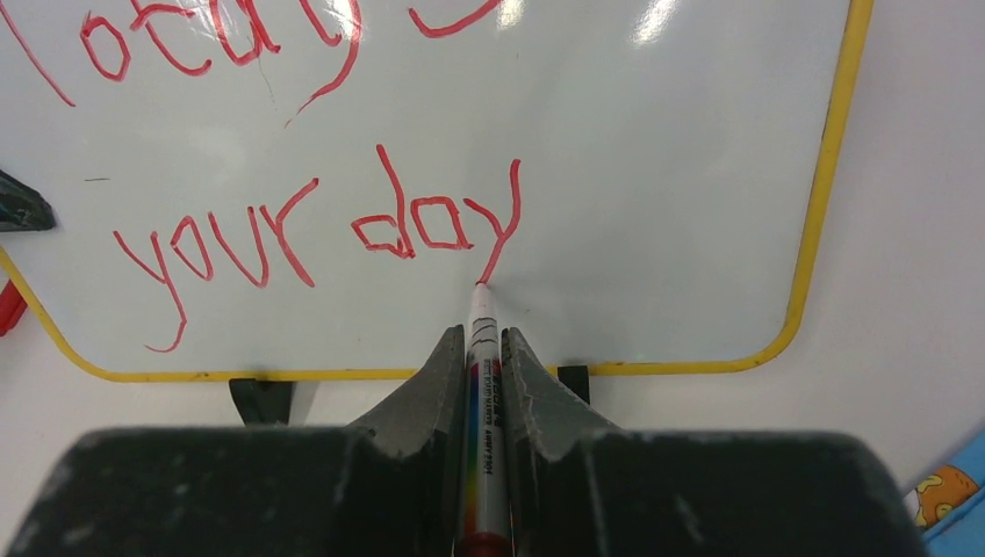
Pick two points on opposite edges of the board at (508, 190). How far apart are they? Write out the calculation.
Real size ≈ 31.0 cm
Edges: (38, 190), (828, 190)
Size in the image = 828 − 38 = 790 px
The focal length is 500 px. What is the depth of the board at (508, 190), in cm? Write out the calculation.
Distance from the camera = focal length × real size / size in the image = 500 × 31.0 / 790 = 19.6 cm
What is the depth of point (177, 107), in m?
0.184
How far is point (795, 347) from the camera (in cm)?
24.0
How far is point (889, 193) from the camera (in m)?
0.265
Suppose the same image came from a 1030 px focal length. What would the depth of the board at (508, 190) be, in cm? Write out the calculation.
Distance from the camera = focal length × real size / size in the image = 1030 × 31.0 / 790 = 40.4 cm
